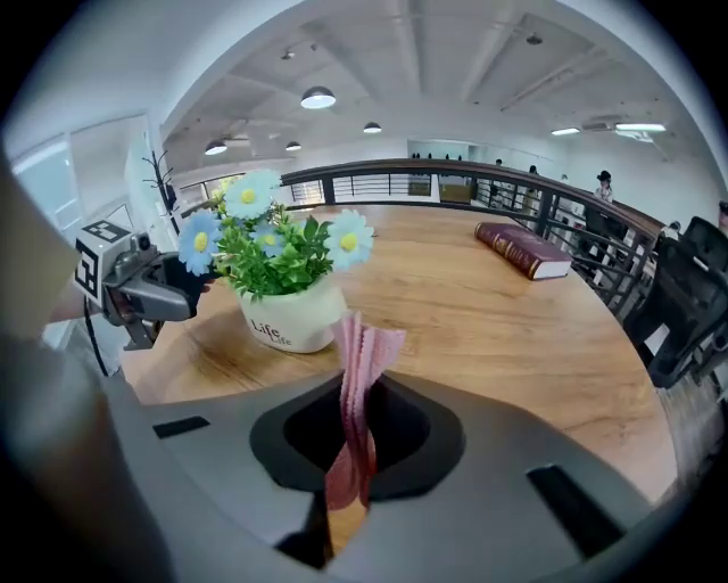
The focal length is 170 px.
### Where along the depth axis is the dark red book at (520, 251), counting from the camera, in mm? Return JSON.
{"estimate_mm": 283}

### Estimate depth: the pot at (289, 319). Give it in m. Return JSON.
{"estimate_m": 0.159}

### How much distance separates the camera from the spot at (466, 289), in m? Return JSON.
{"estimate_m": 0.258}

